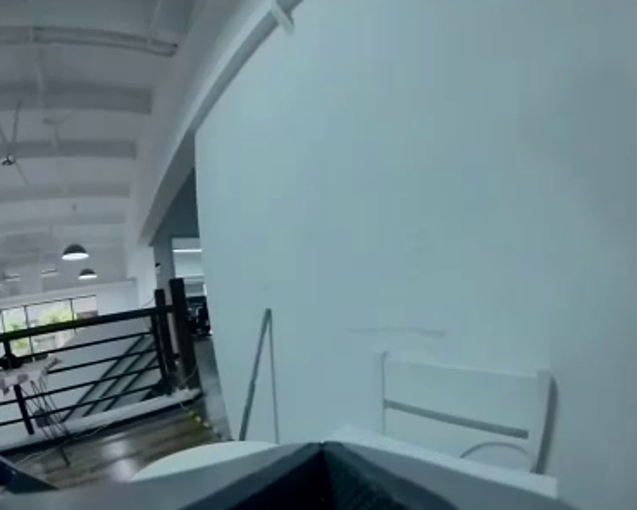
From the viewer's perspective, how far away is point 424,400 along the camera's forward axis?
447 mm

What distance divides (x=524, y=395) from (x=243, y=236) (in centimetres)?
105.6

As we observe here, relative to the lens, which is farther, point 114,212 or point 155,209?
point 114,212

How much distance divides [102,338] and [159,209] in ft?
5.002

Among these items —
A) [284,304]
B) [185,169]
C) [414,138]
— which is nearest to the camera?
[414,138]

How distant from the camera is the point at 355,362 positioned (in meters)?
0.634

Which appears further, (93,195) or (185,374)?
(93,195)

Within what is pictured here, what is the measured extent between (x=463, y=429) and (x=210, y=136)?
1683 mm

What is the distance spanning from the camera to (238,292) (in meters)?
1.140

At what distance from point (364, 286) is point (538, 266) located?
14.78 inches

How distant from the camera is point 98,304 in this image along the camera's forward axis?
5.055 metres

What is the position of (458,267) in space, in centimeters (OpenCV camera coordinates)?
(26.4, 1.7, 45.8)

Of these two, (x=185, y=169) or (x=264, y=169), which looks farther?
(x=185, y=169)

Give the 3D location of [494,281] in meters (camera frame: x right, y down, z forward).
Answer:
(0.311, 0.036, 0.406)

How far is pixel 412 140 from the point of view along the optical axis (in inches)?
21.16

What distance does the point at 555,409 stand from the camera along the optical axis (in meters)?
0.293

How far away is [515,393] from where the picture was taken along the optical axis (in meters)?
0.325

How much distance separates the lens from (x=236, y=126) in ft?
3.827

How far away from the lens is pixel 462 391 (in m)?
0.393

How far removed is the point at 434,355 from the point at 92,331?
10.263 feet

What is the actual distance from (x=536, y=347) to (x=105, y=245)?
23.299ft

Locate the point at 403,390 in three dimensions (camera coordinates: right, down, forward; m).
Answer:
(0.182, 0.281, 0.484)

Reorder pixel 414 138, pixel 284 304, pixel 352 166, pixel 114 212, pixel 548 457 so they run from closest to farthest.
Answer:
pixel 548 457, pixel 414 138, pixel 352 166, pixel 284 304, pixel 114 212
